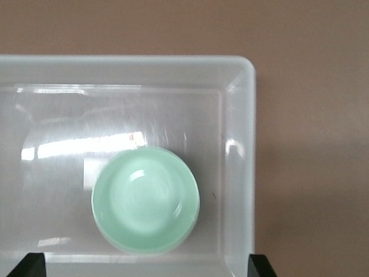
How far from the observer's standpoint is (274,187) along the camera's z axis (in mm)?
436

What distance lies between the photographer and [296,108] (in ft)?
1.446

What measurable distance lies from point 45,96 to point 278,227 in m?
0.335

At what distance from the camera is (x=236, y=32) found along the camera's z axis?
1.443ft

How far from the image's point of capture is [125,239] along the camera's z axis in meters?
0.404

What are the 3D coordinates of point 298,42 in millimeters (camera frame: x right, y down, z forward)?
(143, -121, 444)

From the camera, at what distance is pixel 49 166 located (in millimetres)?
420

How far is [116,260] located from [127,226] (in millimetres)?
47

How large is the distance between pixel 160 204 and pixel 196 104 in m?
0.133

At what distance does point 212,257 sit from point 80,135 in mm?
227

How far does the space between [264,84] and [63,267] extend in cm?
33.4

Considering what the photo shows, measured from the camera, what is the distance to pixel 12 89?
16.50 inches

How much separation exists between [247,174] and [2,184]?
29.9 centimetres

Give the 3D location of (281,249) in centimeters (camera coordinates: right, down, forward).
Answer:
(12.1, 14.0, 43.4)

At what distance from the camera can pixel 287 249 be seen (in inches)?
17.11

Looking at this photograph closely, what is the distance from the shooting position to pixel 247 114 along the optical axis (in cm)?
34.2

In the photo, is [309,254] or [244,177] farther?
[309,254]

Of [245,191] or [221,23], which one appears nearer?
[245,191]

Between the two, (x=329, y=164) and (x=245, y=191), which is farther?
(x=329, y=164)

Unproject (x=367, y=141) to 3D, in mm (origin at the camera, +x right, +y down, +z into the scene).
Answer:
(232, 4, 445)

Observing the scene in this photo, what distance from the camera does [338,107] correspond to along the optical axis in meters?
0.444
